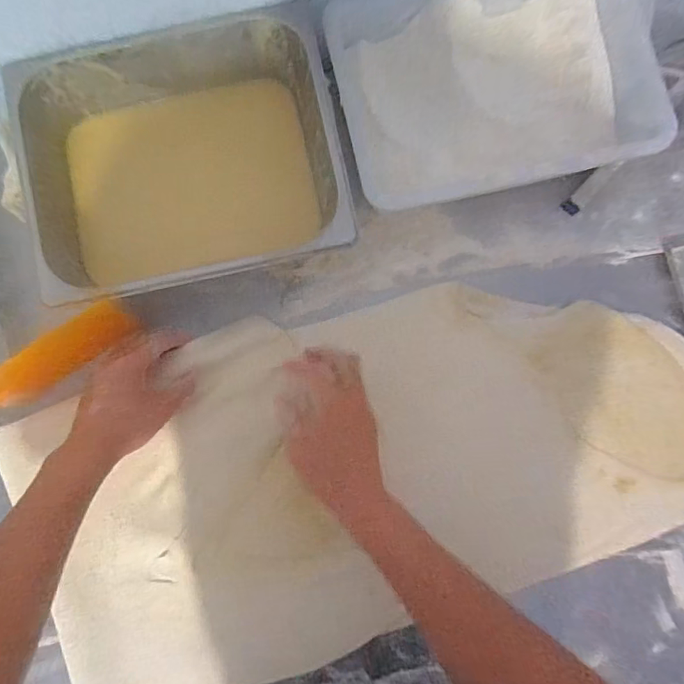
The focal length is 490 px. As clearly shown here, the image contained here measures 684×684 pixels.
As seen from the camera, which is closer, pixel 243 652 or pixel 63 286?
pixel 63 286

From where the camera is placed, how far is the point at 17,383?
0.46 m

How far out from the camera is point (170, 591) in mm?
506

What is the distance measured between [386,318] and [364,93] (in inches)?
9.98

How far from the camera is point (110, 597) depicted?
0.49m

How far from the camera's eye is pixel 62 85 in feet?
1.62

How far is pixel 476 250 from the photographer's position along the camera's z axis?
1.977 ft

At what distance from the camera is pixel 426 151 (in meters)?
0.57

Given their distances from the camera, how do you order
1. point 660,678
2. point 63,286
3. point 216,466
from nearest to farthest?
point 63,286 < point 216,466 < point 660,678

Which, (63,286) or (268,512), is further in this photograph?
(268,512)

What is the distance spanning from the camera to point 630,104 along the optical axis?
1.871ft

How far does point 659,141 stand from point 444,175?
0.20m

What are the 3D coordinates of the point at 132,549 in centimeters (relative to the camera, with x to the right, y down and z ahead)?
(-22.7, 22.3, 49.7)

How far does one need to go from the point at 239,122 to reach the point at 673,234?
0.52 metres

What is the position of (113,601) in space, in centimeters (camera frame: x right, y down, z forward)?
(-24.8, 27.9, 49.3)

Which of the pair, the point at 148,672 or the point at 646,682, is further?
the point at 646,682

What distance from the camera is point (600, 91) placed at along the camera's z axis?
585mm

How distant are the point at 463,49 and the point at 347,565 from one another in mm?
590

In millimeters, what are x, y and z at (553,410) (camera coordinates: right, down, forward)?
(230, 78, 589)

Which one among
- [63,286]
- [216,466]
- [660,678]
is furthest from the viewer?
[660,678]

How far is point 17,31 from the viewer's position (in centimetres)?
44.8

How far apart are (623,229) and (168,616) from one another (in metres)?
0.68

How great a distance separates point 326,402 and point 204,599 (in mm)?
262
